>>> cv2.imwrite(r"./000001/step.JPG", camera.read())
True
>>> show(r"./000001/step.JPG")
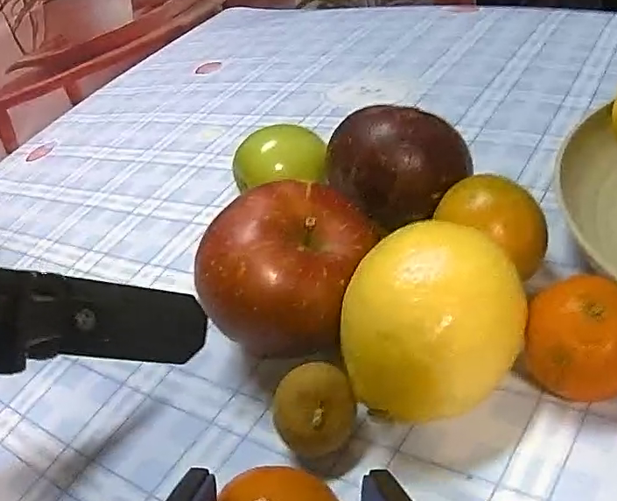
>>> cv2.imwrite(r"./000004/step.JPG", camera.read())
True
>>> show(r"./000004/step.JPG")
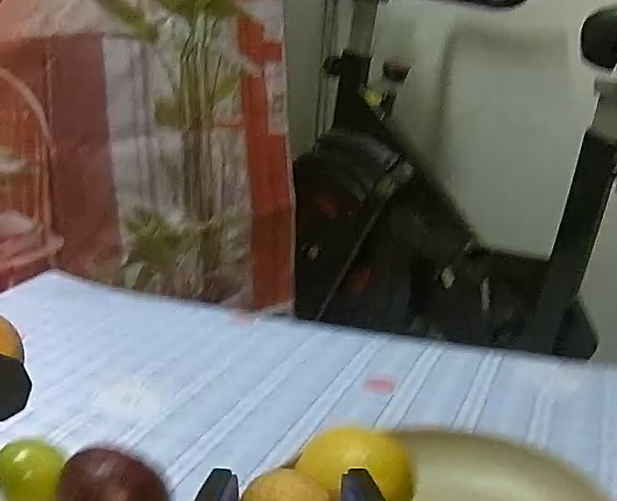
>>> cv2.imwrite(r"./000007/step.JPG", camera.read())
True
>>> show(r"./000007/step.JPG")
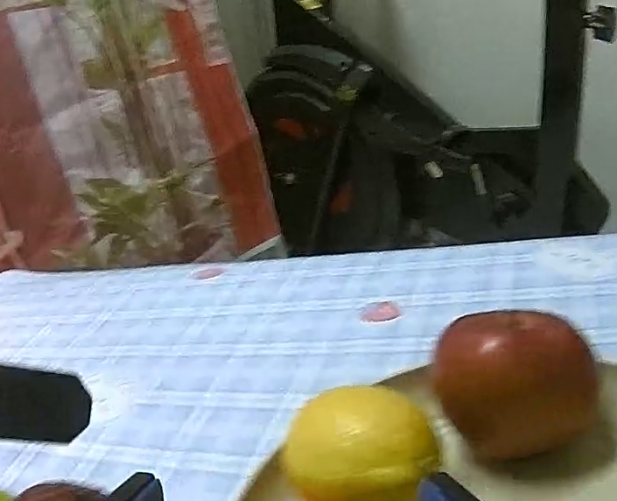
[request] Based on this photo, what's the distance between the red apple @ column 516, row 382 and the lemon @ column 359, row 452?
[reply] approximately 6.5 cm
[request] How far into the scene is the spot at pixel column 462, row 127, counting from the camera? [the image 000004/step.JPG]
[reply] approximately 157.2 cm
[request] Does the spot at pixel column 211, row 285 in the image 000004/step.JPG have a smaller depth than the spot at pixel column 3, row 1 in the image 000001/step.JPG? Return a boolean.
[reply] false
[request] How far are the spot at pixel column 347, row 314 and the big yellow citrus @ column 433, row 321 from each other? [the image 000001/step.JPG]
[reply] approximately 2.8 cm
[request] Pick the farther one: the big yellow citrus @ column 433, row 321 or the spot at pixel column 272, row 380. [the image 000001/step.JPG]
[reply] the spot at pixel column 272, row 380
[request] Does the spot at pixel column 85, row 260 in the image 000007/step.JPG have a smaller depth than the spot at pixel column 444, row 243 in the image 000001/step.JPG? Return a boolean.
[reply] false
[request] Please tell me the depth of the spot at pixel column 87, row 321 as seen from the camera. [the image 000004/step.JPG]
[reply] approximately 65.2 cm
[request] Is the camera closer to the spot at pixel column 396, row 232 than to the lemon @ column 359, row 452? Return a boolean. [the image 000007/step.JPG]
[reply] false
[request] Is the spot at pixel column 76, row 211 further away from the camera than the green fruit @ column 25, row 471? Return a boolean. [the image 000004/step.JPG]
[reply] true
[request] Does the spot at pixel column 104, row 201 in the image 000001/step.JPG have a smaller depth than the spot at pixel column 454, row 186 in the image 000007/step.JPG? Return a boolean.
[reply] true
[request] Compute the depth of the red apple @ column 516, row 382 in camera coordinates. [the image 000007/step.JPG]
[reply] approximately 23.6 cm
